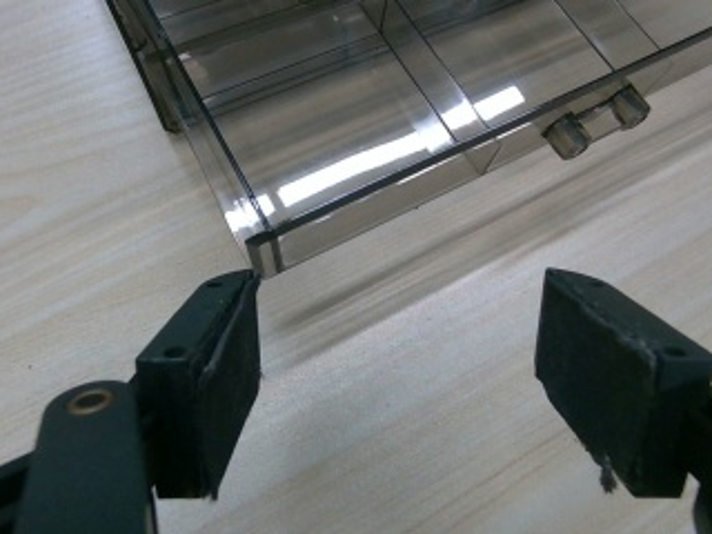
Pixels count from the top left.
Query: what's the real distance the surface at (653, 36) to the surface at (323, 125)
Reply in plain English.
Result: 17 centimeters or so.
Query: Identify whichever of the surface at (312, 475) and the surface at (653, 36) lies farther from the camera. Reply in plain English.
Result: The surface at (653, 36).
Query: Depth reading at the surface at (619, 363)? Reply in plain English.
Result: The surface at (619, 363) sits about 7 centimeters away.
Query: I want to know how far the surface at (196, 27) is from the surface at (312, 475). Reply in plain English.
Result: The distance is about 20 centimeters.
Query: How far does the surface at (196, 27) lie from the point of view of this shot? Reply in plain English.
Result: 22 centimeters from the camera.
